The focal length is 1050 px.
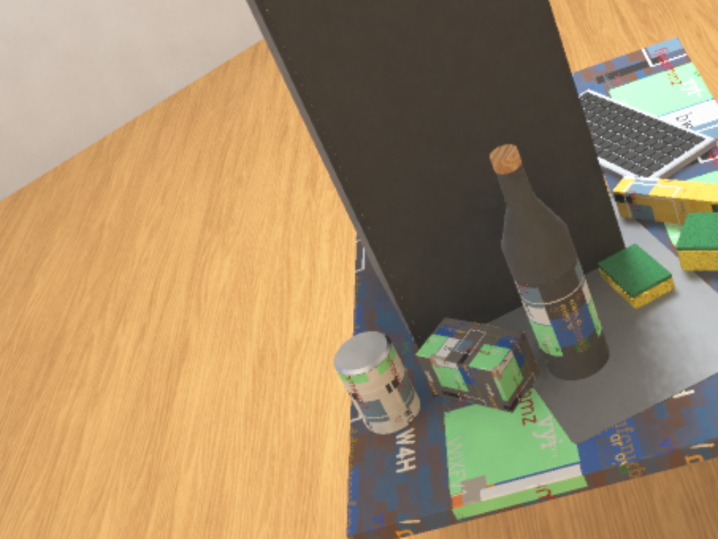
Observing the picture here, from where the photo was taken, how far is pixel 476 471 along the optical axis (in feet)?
3.890

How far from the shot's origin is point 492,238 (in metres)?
1.319

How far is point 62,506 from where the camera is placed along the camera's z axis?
8.719 ft

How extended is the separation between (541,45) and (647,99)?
1.718 ft

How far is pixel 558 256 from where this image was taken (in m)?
1.140

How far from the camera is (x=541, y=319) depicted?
3.910ft

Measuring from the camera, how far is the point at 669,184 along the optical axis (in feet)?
4.553

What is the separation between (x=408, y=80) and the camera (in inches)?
46.76

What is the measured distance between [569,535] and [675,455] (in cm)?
94.4

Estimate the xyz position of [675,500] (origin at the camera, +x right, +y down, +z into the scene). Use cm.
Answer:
(59.0, 42.9, 196.7)

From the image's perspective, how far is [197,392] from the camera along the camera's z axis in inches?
111.05

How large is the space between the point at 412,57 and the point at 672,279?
423mm

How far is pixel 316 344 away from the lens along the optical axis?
2.784 metres

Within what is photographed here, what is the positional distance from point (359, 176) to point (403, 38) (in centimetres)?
17.0

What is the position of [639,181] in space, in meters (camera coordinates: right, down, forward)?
(0.380, -0.119, 1.419)

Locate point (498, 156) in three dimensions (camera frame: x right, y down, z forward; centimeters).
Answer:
(14.7, -11.9, 110.2)
